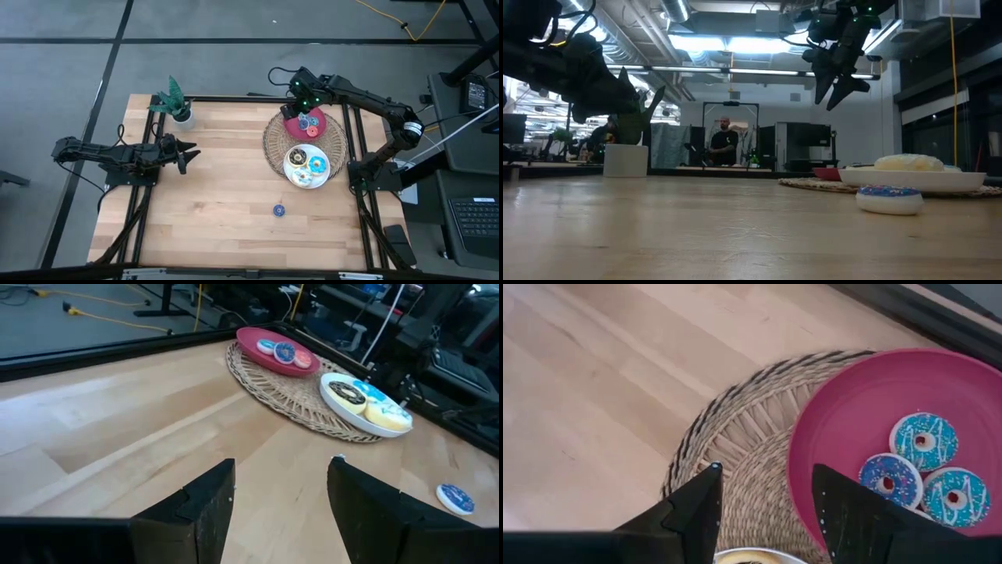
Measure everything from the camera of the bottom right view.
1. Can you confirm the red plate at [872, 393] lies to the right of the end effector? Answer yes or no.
Yes
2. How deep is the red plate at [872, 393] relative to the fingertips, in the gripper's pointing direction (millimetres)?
143
